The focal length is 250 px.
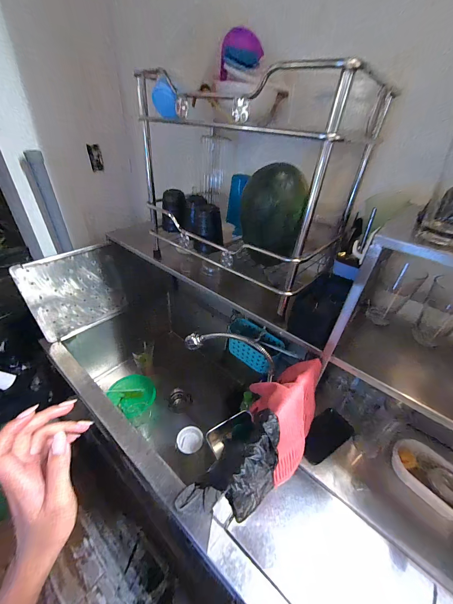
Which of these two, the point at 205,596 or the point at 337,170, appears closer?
the point at 337,170

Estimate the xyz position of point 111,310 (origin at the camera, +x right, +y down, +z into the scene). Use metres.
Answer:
(-0.470, 0.034, 1.020)

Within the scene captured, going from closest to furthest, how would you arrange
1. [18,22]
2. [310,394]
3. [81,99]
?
[310,394]
[18,22]
[81,99]

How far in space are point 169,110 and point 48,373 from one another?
1.10m

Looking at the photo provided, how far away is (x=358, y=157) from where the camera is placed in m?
0.54

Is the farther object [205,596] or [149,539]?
[149,539]

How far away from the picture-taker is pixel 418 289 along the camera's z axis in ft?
1.75

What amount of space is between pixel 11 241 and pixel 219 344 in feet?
3.58

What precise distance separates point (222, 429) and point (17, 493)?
0.53 meters

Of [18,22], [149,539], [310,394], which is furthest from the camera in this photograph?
[149,539]

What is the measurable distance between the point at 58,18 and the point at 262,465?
1.28 metres

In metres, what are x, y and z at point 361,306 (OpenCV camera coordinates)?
(0.329, 0.011, 0.605)

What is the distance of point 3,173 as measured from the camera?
86.9cm

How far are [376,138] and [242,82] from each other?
1.037 ft

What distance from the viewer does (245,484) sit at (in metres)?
0.34

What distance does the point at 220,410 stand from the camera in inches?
45.60

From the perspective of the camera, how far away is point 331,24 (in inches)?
20.92

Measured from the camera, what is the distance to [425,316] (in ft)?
1.78

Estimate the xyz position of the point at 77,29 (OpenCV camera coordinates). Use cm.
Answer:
(-47.4, -86.8, 79.3)

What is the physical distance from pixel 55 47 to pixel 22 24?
9.0 cm

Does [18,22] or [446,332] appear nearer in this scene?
[446,332]

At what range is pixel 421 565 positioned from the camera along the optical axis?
508 millimetres

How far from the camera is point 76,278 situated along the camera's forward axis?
0.88m
